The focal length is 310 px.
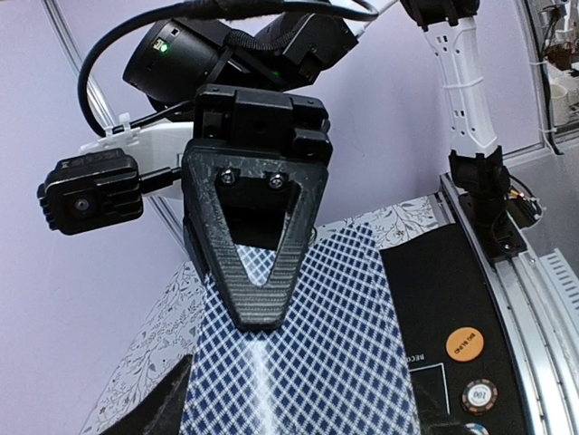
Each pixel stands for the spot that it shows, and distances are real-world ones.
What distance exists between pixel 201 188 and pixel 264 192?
0.092ft

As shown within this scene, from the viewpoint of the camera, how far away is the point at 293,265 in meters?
0.107

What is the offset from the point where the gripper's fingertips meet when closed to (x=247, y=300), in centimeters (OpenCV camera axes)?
(-1.3, -2.4, 0.2)

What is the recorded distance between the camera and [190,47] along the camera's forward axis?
0.570 feet

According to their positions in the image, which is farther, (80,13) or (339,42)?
(80,13)

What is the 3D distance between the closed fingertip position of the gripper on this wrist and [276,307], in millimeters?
22

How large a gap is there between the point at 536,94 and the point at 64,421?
47.61 inches

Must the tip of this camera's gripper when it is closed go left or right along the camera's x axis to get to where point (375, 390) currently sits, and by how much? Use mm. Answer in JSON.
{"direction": "right", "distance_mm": 23}

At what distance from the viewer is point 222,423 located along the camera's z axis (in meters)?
0.067

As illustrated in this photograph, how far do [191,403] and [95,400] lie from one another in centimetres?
67.2

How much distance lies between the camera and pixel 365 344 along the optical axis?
8.1cm

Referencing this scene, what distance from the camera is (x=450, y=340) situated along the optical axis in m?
0.330

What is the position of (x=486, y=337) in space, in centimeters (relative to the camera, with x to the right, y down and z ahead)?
(24.6, 15.3, 30.5)

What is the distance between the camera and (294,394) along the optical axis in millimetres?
73

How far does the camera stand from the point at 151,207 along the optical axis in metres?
0.835

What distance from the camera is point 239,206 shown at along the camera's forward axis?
0.136 metres

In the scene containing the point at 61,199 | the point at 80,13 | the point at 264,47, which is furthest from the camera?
the point at 80,13

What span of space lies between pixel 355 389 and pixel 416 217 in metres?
0.567

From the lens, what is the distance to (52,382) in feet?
1.388

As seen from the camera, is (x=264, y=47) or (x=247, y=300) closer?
(x=247, y=300)

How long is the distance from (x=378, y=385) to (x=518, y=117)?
73.2 cm

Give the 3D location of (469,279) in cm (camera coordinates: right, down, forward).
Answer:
(26.6, 9.6, 39.1)

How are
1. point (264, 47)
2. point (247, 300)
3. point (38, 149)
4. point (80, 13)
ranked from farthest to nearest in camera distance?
point (80, 13), point (38, 149), point (264, 47), point (247, 300)

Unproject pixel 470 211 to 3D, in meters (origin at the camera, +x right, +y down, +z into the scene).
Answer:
(0.328, -0.004, 0.483)

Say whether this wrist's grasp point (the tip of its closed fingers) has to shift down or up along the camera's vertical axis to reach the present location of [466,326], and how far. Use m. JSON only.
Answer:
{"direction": "down", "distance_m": 0.094}

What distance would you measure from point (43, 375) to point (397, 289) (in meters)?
0.678

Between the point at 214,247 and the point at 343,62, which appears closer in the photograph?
the point at 214,247
